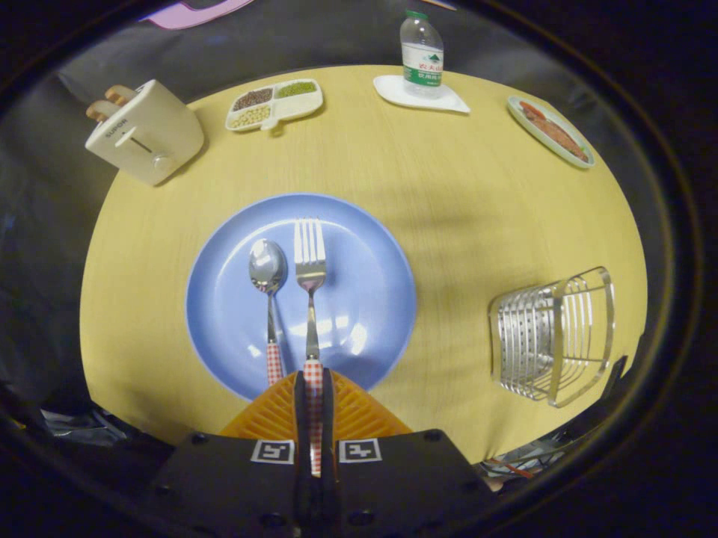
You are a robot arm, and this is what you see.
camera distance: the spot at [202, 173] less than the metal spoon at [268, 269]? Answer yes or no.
no

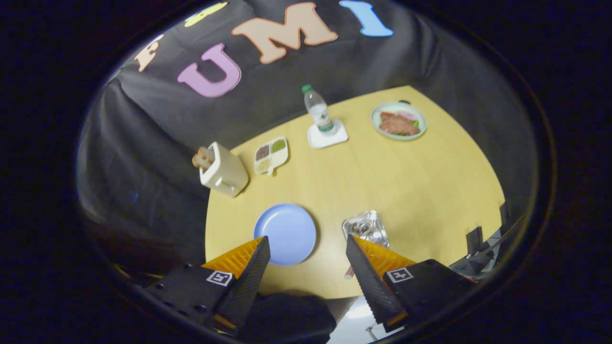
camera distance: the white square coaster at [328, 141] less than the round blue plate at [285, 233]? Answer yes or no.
no

